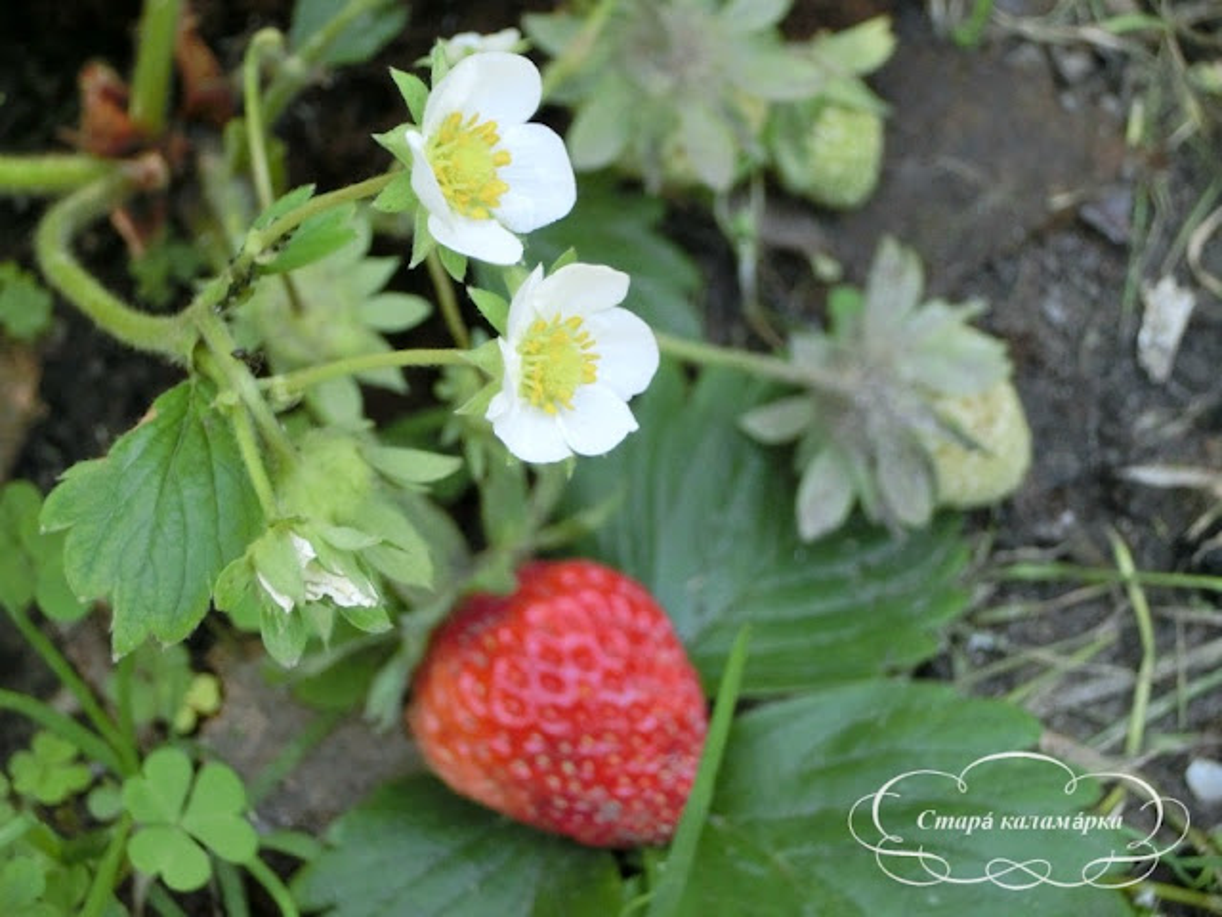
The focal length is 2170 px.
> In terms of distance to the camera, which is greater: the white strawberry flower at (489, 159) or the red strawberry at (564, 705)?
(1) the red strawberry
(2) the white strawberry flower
(1)
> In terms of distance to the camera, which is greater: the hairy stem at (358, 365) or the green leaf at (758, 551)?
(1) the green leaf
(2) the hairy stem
(1)
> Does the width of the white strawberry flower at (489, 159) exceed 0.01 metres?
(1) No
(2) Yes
(2)
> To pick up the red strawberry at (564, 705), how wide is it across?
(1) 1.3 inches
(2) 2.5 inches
(1)
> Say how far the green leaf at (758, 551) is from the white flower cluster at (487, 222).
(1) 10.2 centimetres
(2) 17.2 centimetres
(1)
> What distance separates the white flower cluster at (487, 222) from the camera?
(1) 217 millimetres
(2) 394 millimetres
(1)
